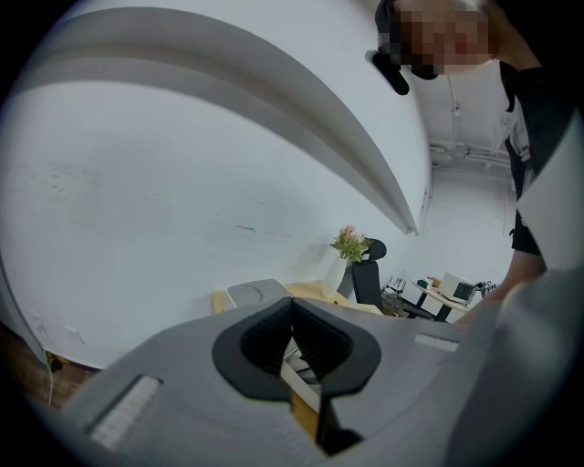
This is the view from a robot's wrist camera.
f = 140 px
(1) What's the as-the-crow-flies distance from point (328, 216) to point (382, 211)?
A) 0.379 metres B) 1.735 metres C) 0.811 metres
Solution: C) 0.811 metres
(2) At what distance from the camera does point (376, 137) appear?
A) 0.513 metres B) 0.245 metres
Solution: A) 0.513 metres
(3) Find the depth of point (331, 233).
A) 0.764 metres B) 0.088 metres C) 0.371 metres D) 0.180 metres
Solution: A) 0.764 metres
(4) distance from point (331, 233) to point (376, 137)?
A) 1.204 metres B) 0.550 metres C) 0.251 metres
Solution: B) 0.550 metres
(5) How far is point (220, 138) to point (250, 127)?
A) 0.208 metres B) 0.760 metres C) 0.108 metres D) 0.397 metres
Solution: C) 0.108 metres
